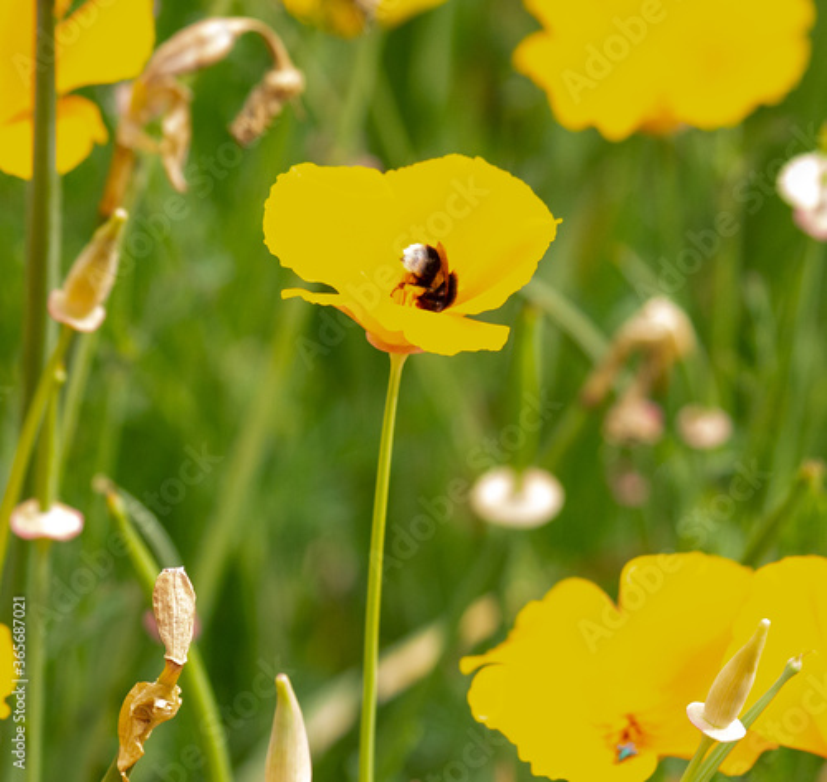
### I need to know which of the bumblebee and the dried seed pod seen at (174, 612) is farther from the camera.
The bumblebee, I'd say.

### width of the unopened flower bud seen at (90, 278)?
Somewhere near 0.3 in.

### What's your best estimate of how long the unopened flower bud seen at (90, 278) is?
Roughly 0.9 in.

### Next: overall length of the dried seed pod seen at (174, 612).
Approximately 0.6 in.

